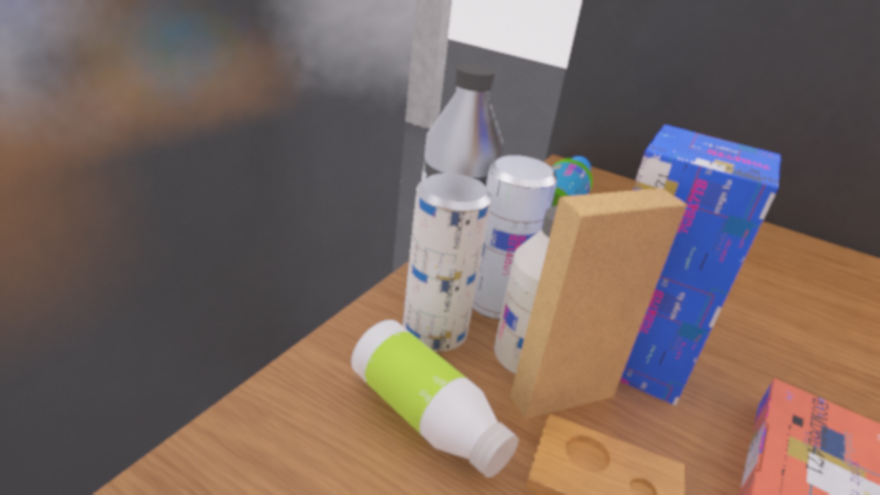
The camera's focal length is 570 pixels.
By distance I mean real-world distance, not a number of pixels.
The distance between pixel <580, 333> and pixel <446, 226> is 11.4 cm.
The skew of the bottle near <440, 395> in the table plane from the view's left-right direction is 46 deg.
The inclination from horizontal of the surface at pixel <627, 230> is 90 deg.
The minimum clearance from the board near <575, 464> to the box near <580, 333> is 0.6 cm.
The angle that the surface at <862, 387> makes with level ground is 0 deg.
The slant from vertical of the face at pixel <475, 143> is 27 deg.
